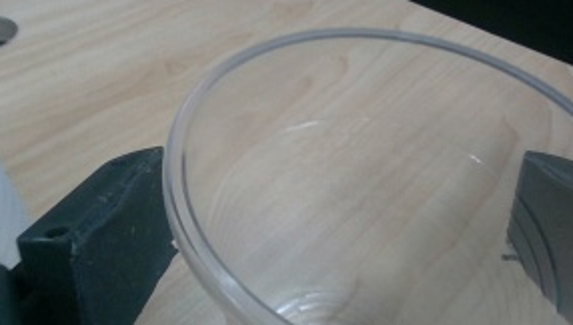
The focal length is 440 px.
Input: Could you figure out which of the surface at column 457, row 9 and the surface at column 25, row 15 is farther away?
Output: the surface at column 457, row 9
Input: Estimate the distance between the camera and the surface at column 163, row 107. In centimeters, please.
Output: around 21.9 cm
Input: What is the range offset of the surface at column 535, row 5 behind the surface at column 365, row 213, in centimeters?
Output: around 74.9 cm
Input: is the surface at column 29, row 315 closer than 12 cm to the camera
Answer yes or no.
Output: yes
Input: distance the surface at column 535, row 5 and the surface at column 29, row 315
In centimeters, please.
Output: around 110.3 cm
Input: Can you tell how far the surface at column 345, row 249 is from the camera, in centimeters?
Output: around 16.3 cm
